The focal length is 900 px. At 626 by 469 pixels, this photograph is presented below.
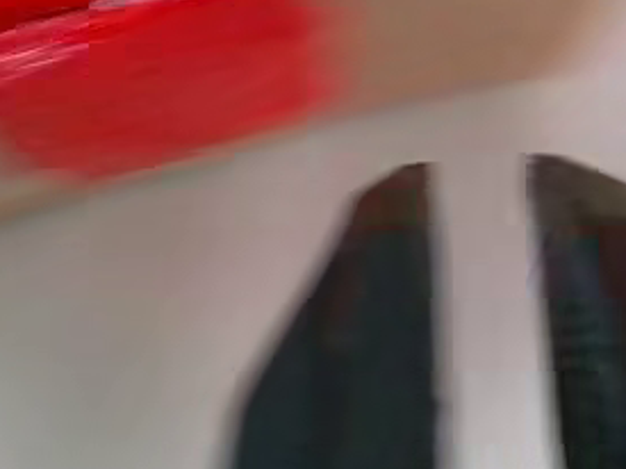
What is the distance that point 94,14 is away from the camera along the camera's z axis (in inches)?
4.33

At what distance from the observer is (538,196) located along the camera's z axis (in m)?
0.09

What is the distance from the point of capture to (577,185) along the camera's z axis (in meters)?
0.09

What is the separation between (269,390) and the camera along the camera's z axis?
2.75 inches

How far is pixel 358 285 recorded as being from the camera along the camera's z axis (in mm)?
74

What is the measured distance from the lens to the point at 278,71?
13.0cm

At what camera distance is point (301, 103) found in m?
0.13
